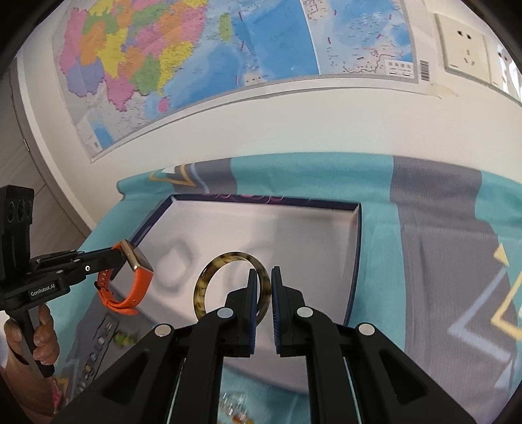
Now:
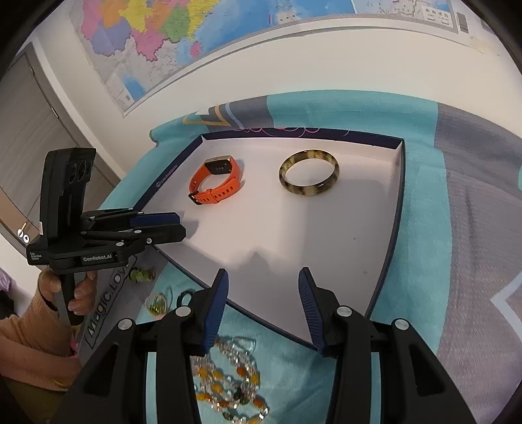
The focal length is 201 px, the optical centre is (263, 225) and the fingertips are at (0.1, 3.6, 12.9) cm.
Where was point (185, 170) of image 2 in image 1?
[157, 232]
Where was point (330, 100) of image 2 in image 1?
[290, 163]
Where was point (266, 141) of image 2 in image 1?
[233, 206]
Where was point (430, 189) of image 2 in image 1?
[384, 245]
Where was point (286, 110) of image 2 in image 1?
[249, 173]
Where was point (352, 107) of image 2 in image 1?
[311, 170]
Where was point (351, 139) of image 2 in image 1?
[312, 205]
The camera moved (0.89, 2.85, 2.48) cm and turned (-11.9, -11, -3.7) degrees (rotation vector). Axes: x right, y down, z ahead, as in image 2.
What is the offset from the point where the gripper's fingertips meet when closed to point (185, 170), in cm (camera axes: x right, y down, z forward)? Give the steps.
Same point in image 1: (157, 232)
Lens distortion: too large to triangulate
Depth: about 28.7 cm
Right of the camera: about -12.1 cm
Down from the camera: about -8.5 cm
From the fingertips = (right, down, depth) - fingertips = (-12.1, -8.5, 28.7) - (0.1, 3.6, 12.9) = (-12.2, -12.1, 15.8) cm
Between the fingers? no
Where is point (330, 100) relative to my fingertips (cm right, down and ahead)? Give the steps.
Same point in image 1: (290, 163)
Lens distortion: too large to triangulate
Depth: about 22.9 cm
Right of the camera: about 9.4 cm
Down from the camera: about -17.4 cm
From the fingertips = (right, down, depth) - fingertips = (9.4, -17.4, 22.9) - (0.1, 3.6, 12.9) = (9.3, -21.0, 10.0) cm
Between the fingers? no
